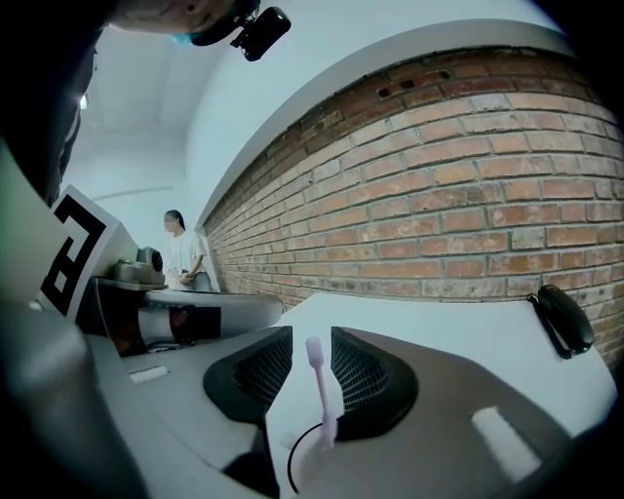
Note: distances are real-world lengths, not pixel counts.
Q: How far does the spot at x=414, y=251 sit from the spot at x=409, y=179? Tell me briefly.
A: ~186 mm
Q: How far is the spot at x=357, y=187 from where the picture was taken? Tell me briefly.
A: 402 mm or so.
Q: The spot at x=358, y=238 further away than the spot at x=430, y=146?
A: Yes
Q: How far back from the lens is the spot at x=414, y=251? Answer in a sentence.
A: The camera is 339 mm from the spot at x=414, y=251.
